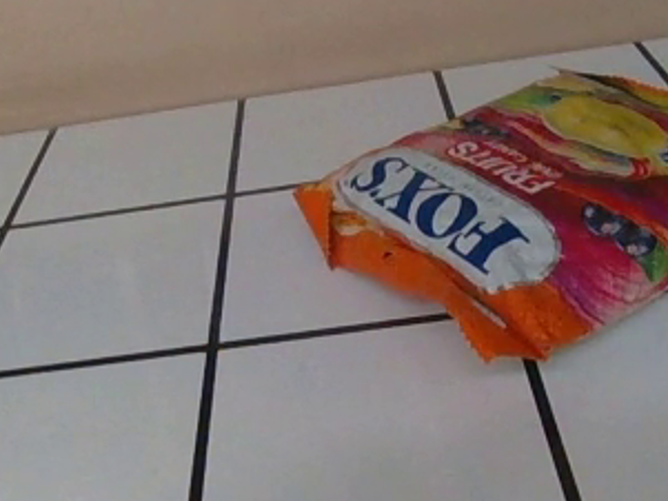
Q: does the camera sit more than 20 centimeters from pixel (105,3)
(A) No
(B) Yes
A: B
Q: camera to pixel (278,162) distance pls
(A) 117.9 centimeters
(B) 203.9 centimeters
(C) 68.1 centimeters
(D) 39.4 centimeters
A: D
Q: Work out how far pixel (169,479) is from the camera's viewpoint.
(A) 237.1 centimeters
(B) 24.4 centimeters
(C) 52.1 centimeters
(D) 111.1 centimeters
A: B
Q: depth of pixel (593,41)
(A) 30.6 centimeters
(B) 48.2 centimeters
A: B
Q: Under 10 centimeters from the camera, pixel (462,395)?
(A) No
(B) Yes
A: A
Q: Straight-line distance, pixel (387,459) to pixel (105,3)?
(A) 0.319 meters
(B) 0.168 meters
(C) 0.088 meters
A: A
